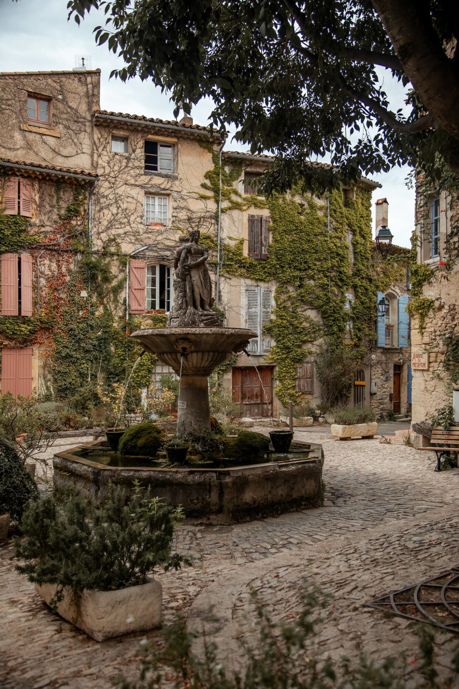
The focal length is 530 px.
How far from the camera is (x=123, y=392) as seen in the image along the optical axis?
12.5 metres

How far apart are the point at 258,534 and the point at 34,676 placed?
3031 millimetres

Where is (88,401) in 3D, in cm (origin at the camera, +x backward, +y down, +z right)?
(-1569, 171, -419)

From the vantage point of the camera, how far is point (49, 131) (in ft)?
54.9

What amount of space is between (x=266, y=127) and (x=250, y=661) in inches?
227

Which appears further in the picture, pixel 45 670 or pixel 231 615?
pixel 231 615

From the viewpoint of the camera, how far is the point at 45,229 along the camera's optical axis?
16.5 meters

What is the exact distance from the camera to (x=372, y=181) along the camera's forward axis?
22625 millimetres

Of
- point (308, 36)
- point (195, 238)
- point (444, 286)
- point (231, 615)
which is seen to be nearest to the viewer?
point (231, 615)

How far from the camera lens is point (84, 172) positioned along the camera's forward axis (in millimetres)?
16641

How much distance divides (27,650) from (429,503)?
207 inches

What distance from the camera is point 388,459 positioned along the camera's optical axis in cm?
1051

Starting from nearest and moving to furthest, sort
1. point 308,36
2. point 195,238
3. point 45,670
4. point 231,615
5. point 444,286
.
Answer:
1. point 45,670
2. point 231,615
3. point 308,36
4. point 195,238
5. point 444,286

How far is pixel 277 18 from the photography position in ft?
15.4

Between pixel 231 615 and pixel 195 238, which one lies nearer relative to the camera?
pixel 231 615

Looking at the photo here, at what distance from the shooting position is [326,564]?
428 cm

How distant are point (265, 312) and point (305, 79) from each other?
13315 millimetres

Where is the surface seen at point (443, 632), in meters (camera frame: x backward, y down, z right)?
(-2.86, 1.56, 1.16)

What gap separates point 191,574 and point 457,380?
8260mm

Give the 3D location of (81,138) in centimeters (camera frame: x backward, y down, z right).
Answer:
(-1725, -673, -486)

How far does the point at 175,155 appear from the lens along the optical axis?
18641mm

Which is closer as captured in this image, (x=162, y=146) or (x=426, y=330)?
(x=426, y=330)

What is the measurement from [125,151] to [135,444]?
1366 centimetres
